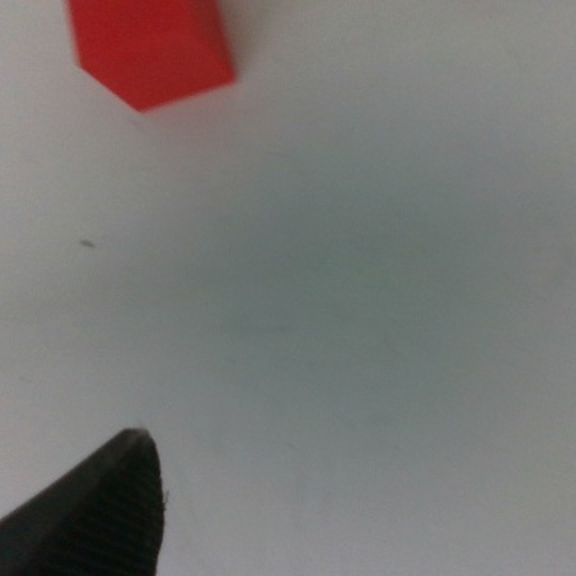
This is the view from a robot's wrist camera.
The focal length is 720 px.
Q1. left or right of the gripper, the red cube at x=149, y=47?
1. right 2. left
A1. 2.

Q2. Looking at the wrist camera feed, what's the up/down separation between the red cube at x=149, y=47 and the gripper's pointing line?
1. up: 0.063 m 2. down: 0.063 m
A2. 1.

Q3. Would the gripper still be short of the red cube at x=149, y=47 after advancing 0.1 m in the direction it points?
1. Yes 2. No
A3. 1.

